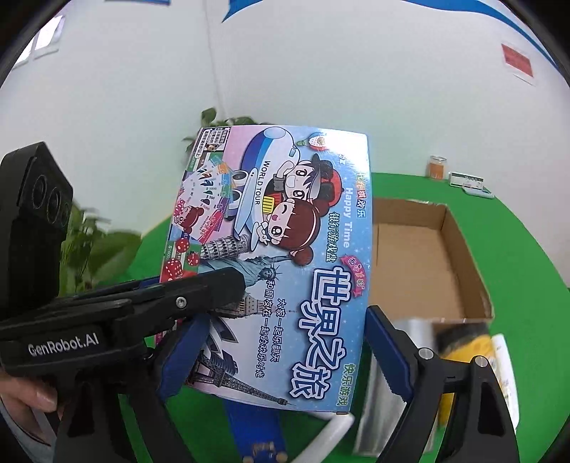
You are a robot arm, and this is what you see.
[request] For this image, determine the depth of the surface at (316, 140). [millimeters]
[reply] roughly 150 mm
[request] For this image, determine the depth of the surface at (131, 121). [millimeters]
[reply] roughly 567 mm
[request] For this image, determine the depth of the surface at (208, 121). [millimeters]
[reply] roughly 924 mm
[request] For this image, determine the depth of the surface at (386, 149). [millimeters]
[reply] roughly 885 mm
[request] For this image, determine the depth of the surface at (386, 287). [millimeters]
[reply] roughly 370 mm
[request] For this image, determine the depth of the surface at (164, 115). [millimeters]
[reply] roughly 705 mm
